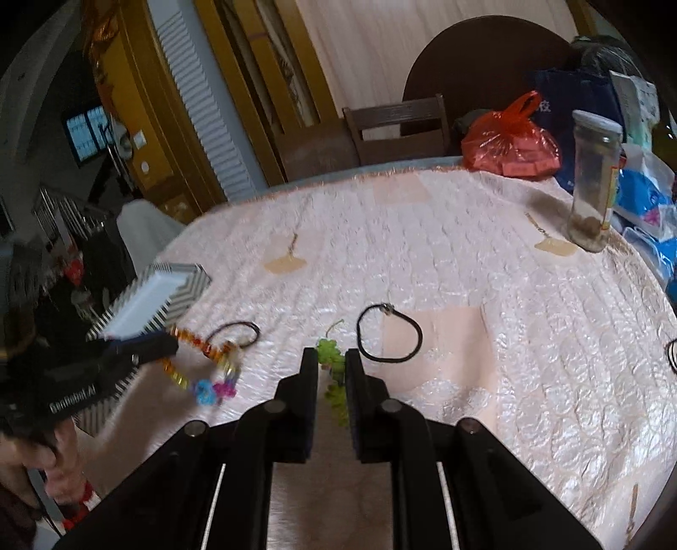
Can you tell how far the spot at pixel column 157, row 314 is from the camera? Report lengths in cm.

roughly 31.4 cm

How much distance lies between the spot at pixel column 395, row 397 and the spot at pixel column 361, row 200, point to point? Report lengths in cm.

roughly 38.1 cm

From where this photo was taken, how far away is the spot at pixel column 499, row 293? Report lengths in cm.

roughly 21.7 cm

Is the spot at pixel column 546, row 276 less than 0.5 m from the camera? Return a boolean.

true

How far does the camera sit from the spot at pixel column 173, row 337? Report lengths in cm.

roughly 17.2 cm

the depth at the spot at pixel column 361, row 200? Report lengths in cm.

roughly 46.7 cm

